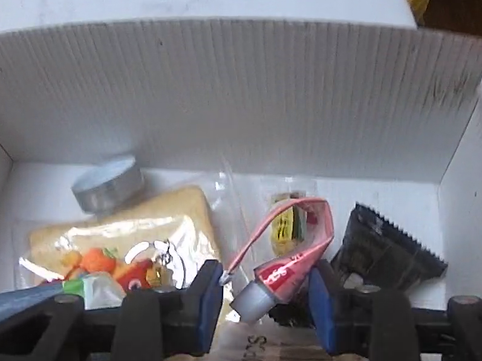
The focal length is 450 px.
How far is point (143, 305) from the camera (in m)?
0.087
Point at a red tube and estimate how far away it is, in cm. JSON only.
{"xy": [286, 271], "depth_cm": 13.5}
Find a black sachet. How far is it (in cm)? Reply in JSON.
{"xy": [389, 253], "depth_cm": 20.5}
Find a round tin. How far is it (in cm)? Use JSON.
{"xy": [108, 184], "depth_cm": 22.3}
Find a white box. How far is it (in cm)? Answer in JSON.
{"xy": [211, 89], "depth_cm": 20.5}
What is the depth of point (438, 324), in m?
0.087
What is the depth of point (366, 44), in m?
0.176
